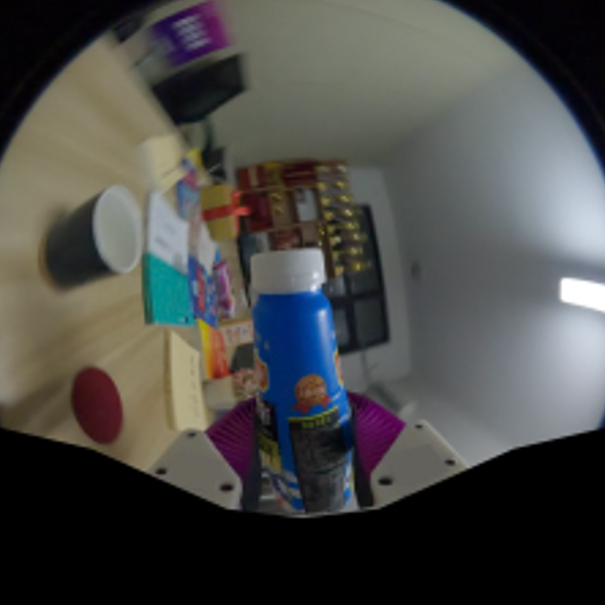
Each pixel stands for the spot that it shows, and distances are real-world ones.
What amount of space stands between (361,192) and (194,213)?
345.6 cm

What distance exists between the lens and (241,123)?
1859 millimetres

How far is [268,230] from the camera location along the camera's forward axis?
3193 millimetres

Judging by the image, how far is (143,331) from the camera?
32.1 centimetres

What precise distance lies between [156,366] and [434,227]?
3.199 meters

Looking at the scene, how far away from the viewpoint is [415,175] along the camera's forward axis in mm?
2661

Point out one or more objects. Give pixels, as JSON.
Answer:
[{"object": "blue plastic bottle", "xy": [295, 374]}, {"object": "white cap", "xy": [284, 273]}, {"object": "wooden tabletop", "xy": [80, 162]}, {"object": "bright light strip", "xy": [581, 290]}, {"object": "dark cup", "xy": [85, 235]}]

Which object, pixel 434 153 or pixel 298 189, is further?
pixel 298 189

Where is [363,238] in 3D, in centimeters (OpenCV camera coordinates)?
(96.5, -100.9, 357.9)

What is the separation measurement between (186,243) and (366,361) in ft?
12.438

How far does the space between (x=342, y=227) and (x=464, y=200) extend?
183.0cm

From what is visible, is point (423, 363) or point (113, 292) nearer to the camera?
point (113, 292)

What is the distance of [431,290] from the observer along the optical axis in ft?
9.861

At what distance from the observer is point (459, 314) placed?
2.490 meters

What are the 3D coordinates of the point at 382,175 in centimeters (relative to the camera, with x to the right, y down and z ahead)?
(136.3, -215.3, 347.0)

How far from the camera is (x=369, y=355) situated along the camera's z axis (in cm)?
387.4

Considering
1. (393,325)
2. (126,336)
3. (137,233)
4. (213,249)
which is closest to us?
(137,233)

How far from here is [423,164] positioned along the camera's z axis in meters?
2.413
